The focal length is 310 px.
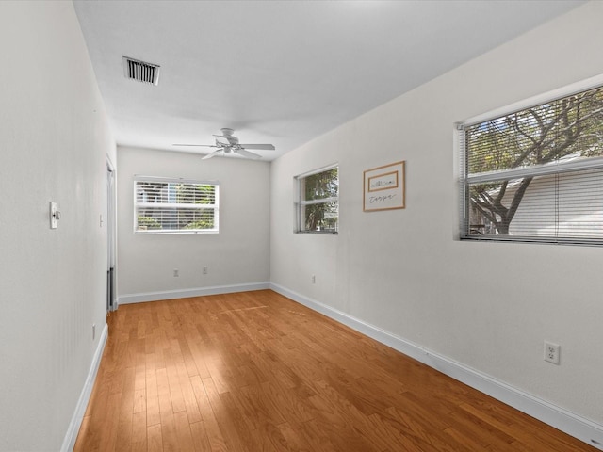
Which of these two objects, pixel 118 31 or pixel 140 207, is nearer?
pixel 118 31

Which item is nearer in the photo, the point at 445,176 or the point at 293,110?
the point at 445,176

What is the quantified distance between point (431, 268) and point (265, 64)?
2.24 meters

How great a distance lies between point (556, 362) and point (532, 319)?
0.87ft

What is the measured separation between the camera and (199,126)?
398 cm

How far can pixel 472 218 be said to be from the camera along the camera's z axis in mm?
2520

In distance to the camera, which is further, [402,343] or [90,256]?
[402,343]

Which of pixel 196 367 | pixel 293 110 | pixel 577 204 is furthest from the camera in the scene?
pixel 293 110

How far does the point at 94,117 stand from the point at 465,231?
10.9 feet

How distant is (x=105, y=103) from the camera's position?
323 centimetres

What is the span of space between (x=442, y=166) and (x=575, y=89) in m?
0.95

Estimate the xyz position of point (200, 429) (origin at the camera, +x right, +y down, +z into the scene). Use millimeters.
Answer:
(-621, 1252, 1887)

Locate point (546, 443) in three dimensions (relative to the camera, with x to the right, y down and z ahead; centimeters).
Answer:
(141, 125, 177)

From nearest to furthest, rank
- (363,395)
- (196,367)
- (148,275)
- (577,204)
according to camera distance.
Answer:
(577,204)
(363,395)
(196,367)
(148,275)

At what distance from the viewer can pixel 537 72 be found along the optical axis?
2023mm

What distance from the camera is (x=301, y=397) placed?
87.7 inches

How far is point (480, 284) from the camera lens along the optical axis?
235 centimetres

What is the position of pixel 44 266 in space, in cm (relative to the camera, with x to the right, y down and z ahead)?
(-111, 17, 132)

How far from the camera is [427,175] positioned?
110 inches

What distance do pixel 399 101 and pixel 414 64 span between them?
61 centimetres

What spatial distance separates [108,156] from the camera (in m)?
3.74

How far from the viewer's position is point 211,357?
2910mm

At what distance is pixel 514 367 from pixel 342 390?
3.97ft
